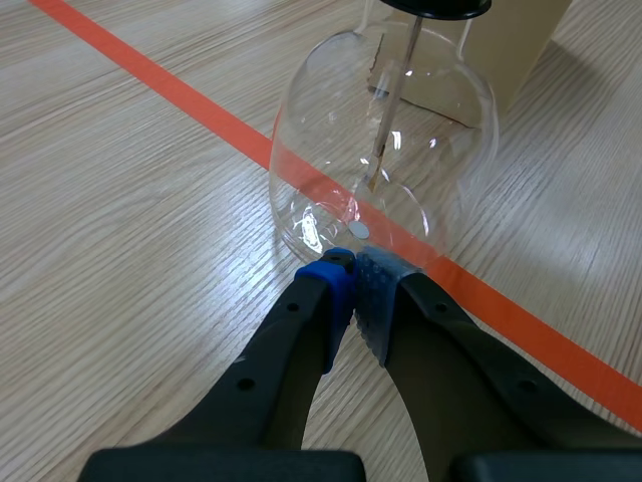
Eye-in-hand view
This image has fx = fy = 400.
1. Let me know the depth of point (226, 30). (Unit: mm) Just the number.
309
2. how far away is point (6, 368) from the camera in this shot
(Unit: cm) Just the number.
15.5
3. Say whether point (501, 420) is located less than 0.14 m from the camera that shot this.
yes
